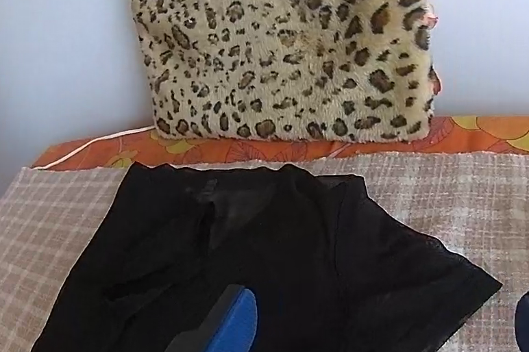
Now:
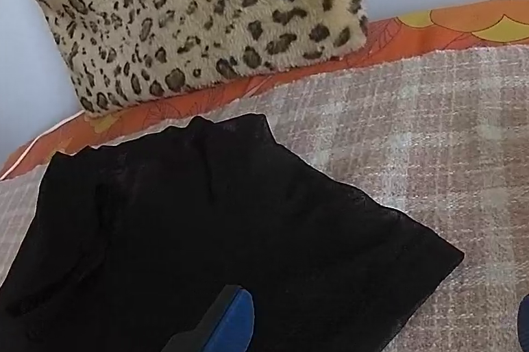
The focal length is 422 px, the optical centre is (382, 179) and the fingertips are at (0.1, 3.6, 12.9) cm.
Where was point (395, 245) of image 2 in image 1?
[457, 277]
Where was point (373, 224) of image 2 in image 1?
[443, 263]
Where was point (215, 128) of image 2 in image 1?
[315, 180]
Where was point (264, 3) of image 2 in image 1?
[361, 89]
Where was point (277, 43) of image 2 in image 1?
[364, 121]
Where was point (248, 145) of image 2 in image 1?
[355, 200]
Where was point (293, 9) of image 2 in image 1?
[382, 99]
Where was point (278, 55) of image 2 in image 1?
[362, 131]
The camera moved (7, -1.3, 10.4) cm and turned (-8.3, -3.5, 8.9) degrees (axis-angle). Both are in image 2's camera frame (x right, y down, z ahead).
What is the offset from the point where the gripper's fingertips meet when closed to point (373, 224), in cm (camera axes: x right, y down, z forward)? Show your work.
In image 1: (443, 263)
Lens distortion: small
Without the rotation = (443, 263) rotated by (8.3, 3.5, -8.9) degrees = (476, 189)
Shift in x = 476 - 373 = 103 px
Pixels from centre = 476 - 382 = 94 px
Depth = (focal length · move right - pixels from centre · move ahead) / shift = (422 · 7 - 94 · 10.4) / 103 = (2954 - 977.6) / 103 = 1976.4 / 103 = 19.2 cm
Right of the camera = (x - centre x) · depth / focal length = (373 - 382) · 19.2 / 422 = -0.4 cm
Down from the camera = (y - centre y) · depth / focal length = (224 - 179) · 19.2 / 422 = 2.0 cm
From the fingertips = (right, down, depth) - fingertips = (-0.4, 2.0, 19.2) - (0.1, 3.6, 12.9) = (-0.5, -1.6, 6.3) cm
Between the fingers? no
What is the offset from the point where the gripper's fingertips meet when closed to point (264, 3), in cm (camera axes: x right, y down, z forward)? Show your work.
In image 1: (361, 89)
Lens distortion: too large to triangulate
Estimated depth ≈ 27.8 cm
Right of the camera ≈ -8.5 cm
Down from the camera ≈ -12.8 cm
From the fingertips = (right, down, depth) - fingertips = (-8.5, -12.8, 27.8) - (0.1, 3.6, 12.9) = (-8.6, -16.4, 14.9) cm
Between the fingers? no
